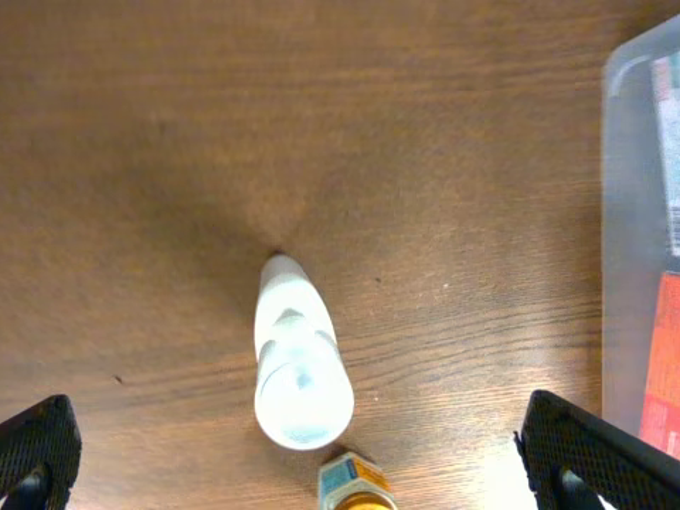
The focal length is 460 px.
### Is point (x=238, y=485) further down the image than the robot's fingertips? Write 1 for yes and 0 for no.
1

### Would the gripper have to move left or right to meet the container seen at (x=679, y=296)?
Right

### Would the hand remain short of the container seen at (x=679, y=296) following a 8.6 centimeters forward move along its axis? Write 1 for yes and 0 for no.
1

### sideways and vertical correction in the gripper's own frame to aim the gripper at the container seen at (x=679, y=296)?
Right: 22.9 centimeters / down: 7.2 centimeters

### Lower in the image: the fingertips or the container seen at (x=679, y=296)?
The fingertips

